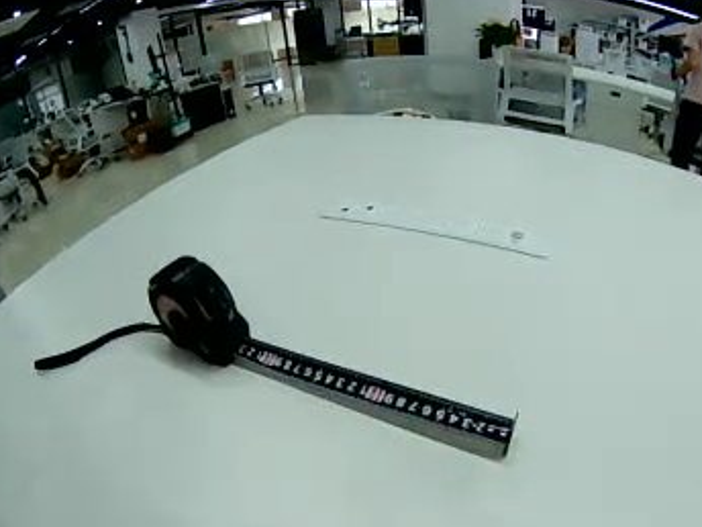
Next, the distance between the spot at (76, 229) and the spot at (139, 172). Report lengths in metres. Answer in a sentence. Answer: The vector from the spot at (76, 229) to the spot at (139, 172) has a length of 1.118 metres.
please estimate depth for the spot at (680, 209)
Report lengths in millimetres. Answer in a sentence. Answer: The distance between the lens and the spot at (680, 209) is 580 millimetres.
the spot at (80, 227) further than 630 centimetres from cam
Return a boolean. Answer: False
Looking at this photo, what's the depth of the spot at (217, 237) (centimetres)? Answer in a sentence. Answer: The spot at (217, 237) lies at roughly 57.2 centimetres from the camera.
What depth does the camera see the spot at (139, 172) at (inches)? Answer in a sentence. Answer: The distance between the lens and the spot at (139, 172) is 152.1 inches.
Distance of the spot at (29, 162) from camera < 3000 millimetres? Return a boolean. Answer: False
